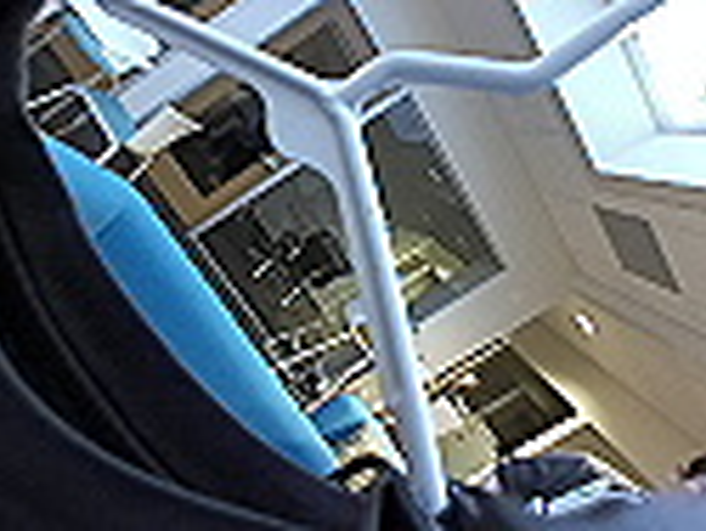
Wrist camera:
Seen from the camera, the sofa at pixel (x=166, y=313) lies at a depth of 122.9 cm.
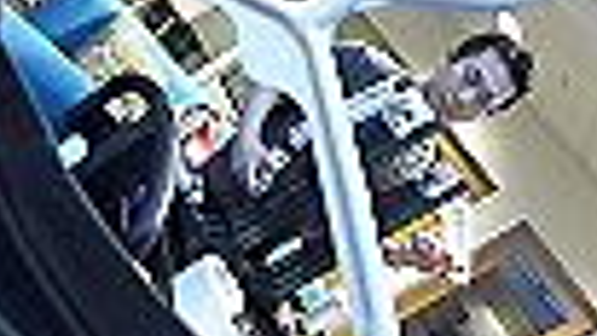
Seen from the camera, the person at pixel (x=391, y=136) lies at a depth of 112.4 cm.
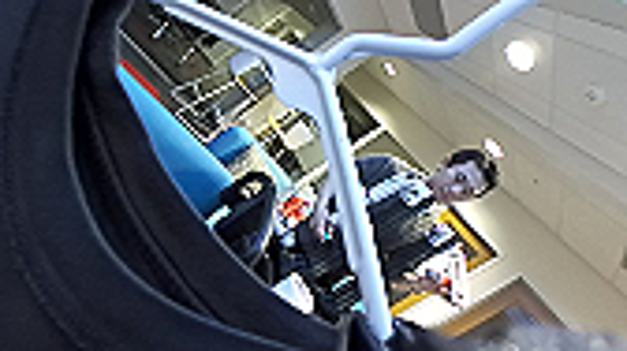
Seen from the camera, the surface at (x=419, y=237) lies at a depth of 132.2 cm.
